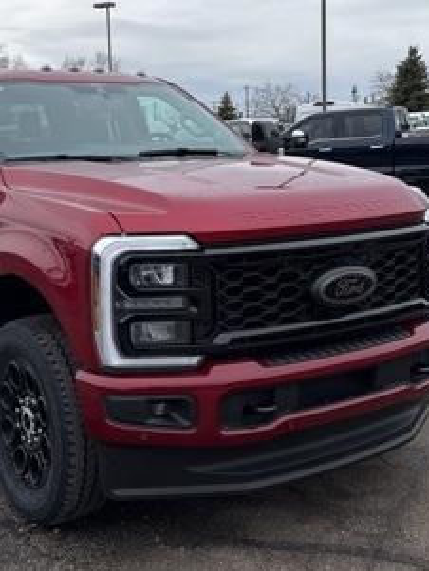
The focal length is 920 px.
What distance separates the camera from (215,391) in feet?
10.5

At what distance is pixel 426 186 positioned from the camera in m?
16.3

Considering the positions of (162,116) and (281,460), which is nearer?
(281,460)

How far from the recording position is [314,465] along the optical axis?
351 cm

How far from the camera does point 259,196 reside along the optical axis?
136 inches

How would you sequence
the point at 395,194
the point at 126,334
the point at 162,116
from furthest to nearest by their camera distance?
the point at 162,116 → the point at 395,194 → the point at 126,334

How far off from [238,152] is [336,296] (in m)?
1.62

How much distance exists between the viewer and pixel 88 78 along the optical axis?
16.7 feet

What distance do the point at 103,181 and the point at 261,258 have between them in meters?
0.75

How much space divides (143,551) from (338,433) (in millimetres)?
873

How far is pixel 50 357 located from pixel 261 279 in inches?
33.8

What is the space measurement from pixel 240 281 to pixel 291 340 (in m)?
0.32

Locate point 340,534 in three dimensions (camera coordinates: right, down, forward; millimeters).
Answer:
(491, 970, 3773)

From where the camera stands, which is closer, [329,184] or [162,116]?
[329,184]

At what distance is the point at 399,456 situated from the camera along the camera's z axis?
4.60m

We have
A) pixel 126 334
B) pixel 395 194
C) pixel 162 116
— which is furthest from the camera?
pixel 162 116

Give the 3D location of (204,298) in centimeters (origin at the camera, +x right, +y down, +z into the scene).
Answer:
(-4, 4, 323)

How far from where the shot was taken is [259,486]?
336 cm

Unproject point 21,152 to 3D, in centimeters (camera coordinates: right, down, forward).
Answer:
(-93, -64, 434)

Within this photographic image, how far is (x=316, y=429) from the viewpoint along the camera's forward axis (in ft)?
11.5

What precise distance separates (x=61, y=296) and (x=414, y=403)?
1.55m

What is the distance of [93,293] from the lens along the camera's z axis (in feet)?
10.6
